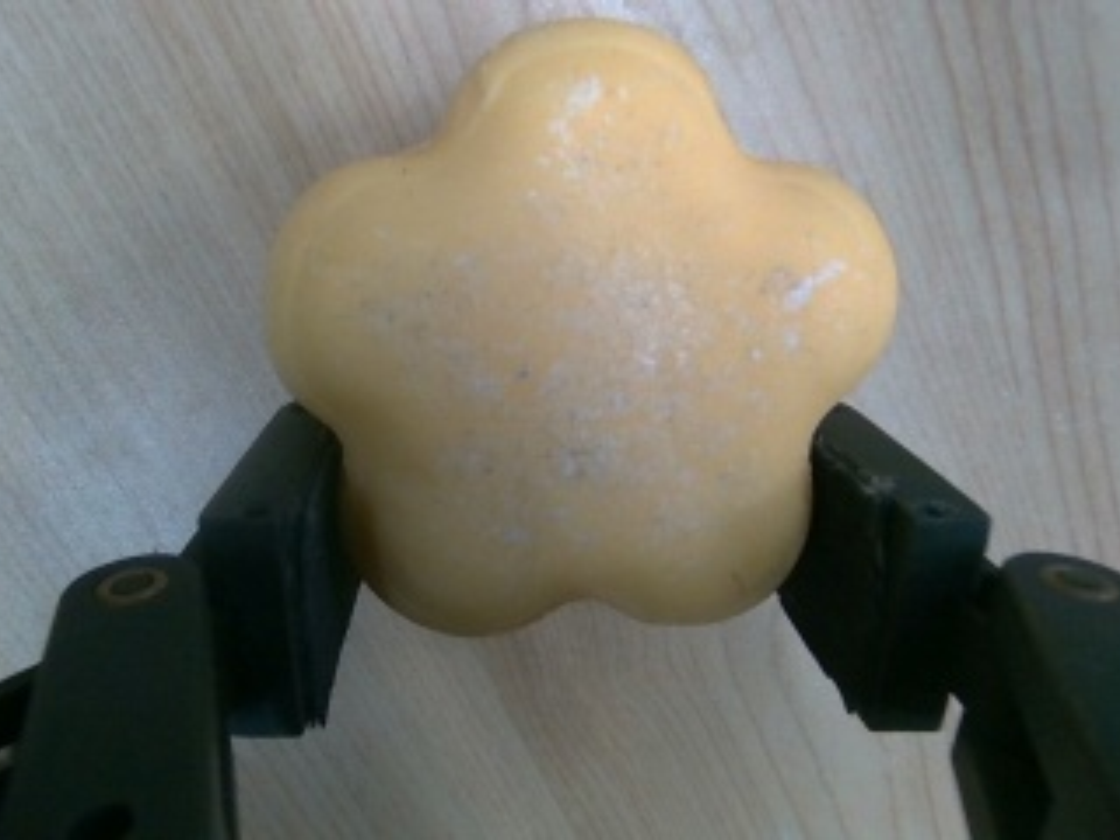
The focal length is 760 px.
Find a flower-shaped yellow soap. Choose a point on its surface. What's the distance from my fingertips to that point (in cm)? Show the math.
Where the fingertips would meet: at (576, 463), depth ≈ 11.2 cm
Flower-shaped yellow soap: at (582, 295), depth ≈ 6.8 cm
Ahead = object depth − fingertip depth = 6.8 − 11.2 = -4.4 cm
Right of the fingertips ≈ -0.3 cm
Down from the fingertips ≈ -1.8 cm
Total distance = √(ahead² + right² + down²) = √((-4.4)² + (-0.3)² + (-1.8)²) = 4.8 cm
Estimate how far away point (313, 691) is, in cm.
7.1
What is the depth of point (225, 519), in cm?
6.6
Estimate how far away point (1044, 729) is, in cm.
5.6
